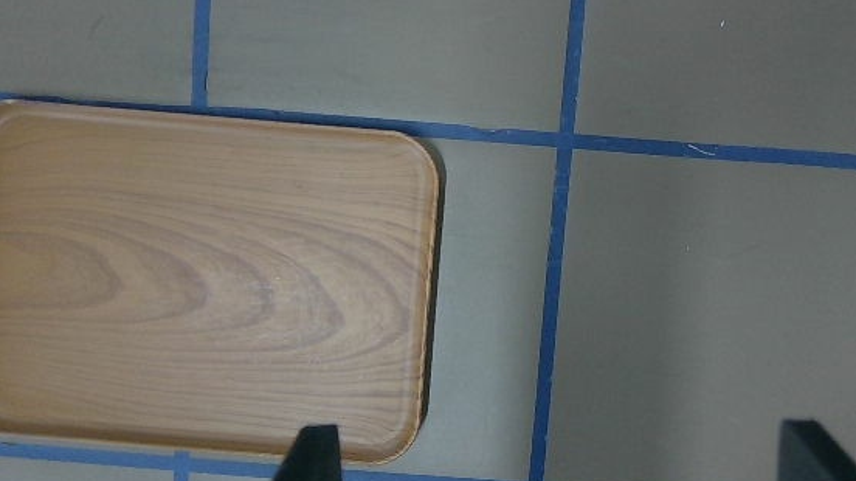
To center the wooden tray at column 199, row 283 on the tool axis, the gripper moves 216 mm left and 46 mm down.
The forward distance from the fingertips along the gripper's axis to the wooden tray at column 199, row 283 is 318 mm.
